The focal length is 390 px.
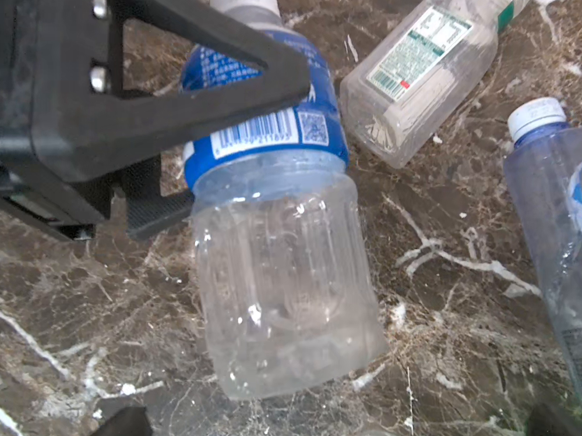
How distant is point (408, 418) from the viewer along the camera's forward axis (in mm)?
231

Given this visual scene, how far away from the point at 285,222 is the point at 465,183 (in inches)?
7.16

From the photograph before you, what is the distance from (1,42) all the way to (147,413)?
8.88 inches

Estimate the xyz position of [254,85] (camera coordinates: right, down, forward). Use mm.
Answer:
(-11, -41, 129)

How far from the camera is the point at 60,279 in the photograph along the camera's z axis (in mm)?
311

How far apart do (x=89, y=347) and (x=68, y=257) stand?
0.219 ft

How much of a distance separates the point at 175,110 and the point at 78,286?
0.236 meters

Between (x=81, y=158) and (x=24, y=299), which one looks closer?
(x=81, y=158)

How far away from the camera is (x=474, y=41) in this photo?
0.229 metres

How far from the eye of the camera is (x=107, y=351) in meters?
0.287

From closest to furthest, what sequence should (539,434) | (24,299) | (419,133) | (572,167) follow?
(539,434) → (572,167) → (419,133) → (24,299)

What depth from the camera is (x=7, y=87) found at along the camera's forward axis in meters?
0.103

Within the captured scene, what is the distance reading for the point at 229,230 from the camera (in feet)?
0.453

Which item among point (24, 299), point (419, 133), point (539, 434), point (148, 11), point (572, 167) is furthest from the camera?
point (24, 299)

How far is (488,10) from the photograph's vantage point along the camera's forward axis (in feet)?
0.806

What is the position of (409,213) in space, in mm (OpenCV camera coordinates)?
(84, -3, 265)

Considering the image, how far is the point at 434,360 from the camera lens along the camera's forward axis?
23.6 centimetres

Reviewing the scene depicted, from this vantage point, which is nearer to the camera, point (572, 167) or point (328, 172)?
point (328, 172)

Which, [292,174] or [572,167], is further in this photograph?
[572,167]

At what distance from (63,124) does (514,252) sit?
0.249 m

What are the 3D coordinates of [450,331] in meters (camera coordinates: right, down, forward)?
(0.101, 0.067, 0.238)

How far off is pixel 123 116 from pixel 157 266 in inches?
7.94

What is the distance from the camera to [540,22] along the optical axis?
285mm
